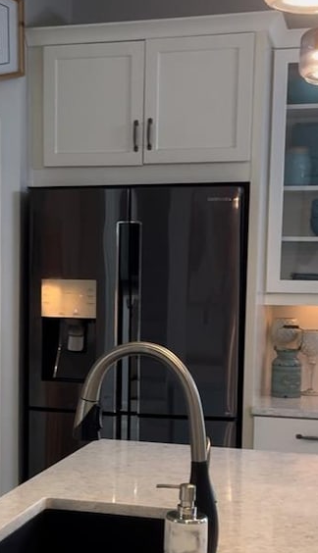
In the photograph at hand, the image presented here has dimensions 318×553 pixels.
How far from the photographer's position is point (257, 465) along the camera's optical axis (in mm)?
2182

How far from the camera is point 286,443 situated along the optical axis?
11.1 feet

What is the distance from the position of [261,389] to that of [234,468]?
170 cm

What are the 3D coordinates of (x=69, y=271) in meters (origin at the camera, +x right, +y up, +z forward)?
(-0.36, 0.02, 3.42)

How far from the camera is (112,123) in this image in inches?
139

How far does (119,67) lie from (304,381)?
5.31 feet

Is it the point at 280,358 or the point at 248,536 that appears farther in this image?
the point at 280,358

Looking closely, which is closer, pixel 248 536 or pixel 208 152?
pixel 248 536

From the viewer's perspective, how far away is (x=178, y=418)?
3.32 metres

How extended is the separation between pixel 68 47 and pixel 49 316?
1.12m

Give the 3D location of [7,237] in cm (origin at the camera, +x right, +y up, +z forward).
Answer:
(-63, 16, 351)

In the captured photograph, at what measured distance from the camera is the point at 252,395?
11.1ft

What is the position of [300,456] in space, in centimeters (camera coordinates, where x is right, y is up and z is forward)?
(38, -49, 228)

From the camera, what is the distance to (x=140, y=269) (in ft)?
11.0

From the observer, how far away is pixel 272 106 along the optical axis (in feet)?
11.8

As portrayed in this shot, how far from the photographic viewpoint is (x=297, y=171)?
3618mm

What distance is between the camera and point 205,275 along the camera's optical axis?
10.9 feet

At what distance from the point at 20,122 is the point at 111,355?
236 cm

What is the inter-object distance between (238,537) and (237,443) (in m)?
1.78

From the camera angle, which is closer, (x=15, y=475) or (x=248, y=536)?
(x=248, y=536)

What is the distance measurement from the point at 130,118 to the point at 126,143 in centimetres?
10
